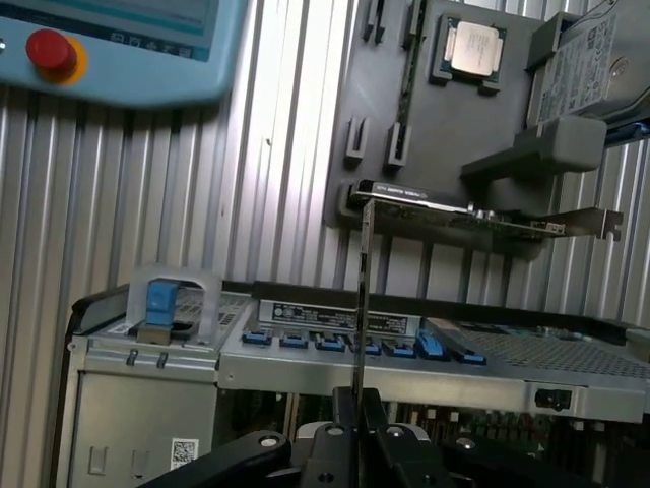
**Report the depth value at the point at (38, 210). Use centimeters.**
34.4

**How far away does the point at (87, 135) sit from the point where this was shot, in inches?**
13.6

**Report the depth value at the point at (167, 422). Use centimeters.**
19.6

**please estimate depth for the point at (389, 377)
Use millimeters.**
200

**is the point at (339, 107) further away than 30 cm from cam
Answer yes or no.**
Yes

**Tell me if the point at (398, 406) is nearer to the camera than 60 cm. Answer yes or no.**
Yes

